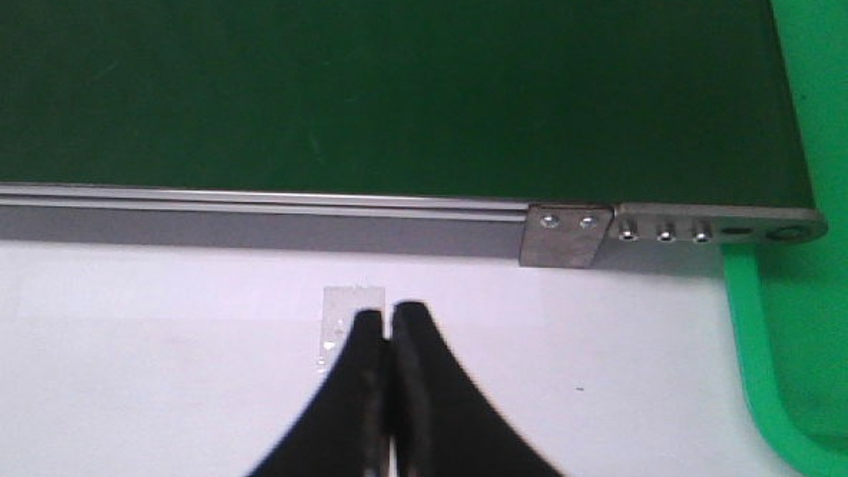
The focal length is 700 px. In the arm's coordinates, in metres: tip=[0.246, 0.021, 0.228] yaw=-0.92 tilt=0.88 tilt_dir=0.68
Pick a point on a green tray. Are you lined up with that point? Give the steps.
Green tray: pixel (791, 330)
Spot straight below the gripper: (422, 474)
Error right in the image: about 0.167 m
Error up in the image: about 0.064 m
Image right, in the arm's axes = (cos(yaw), sin(yaw)) = (cos(-0.92), sin(-0.92)) = (0.606, -0.796)
Image up, in the arm's axes = (-sin(yaw), cos(yaw)) = (0.796, 0.606)
Move = error right * image right + error up * image up = 0.167 * (0.606, -0.796) + 0.064 * (0.796, 0.606) = (0.152, -0.094) m
Goal = tip + move = (0.246, 0.021) + (0.152, -0.094) = (0.398, -0.073) m
Distance to move = sqrt(0.152^2 + (-0.094)^2) = 0.179 m
Lined up (within 0.02 m)? 0.179 >= 0.02, so no
